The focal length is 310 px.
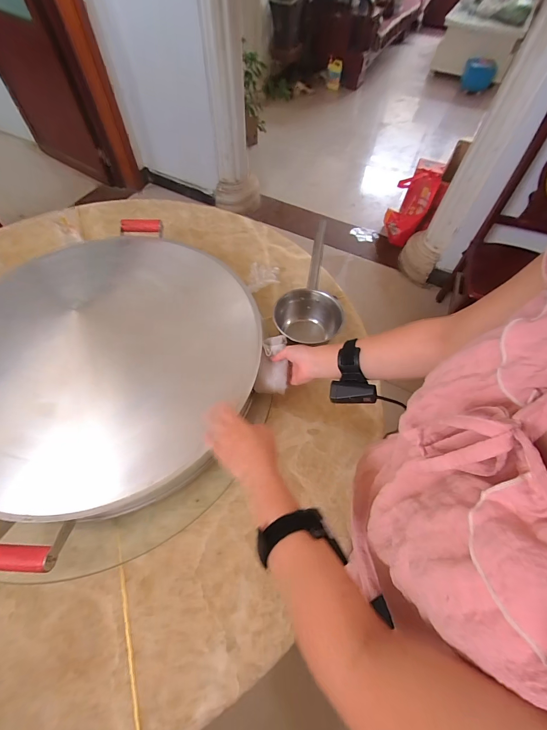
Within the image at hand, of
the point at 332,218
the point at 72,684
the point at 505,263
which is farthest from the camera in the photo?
the point at 332,218

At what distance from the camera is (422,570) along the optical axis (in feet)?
0.71

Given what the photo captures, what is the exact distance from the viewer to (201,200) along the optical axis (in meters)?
2.22

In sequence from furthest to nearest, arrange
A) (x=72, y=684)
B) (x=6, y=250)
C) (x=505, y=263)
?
(x=505, y=263), (x=6, y=250), (x=72, y=684)

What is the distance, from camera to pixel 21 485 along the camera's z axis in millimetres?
477

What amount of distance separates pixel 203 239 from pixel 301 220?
4.461ft

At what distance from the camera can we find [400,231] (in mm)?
1994

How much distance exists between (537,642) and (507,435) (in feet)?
0.32

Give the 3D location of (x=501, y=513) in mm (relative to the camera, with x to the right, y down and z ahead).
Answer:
(130, 85, 180)

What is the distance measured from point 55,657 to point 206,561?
0.24m

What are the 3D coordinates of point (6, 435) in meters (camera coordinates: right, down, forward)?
(-0.427, 0.113, 0.502)

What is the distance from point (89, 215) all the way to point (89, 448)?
0.83 m

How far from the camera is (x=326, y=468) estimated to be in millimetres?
617

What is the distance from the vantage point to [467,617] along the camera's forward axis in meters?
0.18

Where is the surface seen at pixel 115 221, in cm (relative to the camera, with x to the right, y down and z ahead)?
(-48.7, -44.2, 97.2)

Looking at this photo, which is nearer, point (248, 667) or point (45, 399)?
point (248, 667)

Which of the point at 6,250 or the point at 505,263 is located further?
the point at 505,263

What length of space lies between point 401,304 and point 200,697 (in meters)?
1.82

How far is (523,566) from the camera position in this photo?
154 mm

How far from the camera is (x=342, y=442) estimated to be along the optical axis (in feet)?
2.12

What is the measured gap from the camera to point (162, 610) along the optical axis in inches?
19.66

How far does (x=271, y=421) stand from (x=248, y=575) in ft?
0.90

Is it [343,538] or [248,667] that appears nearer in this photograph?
[248,667]
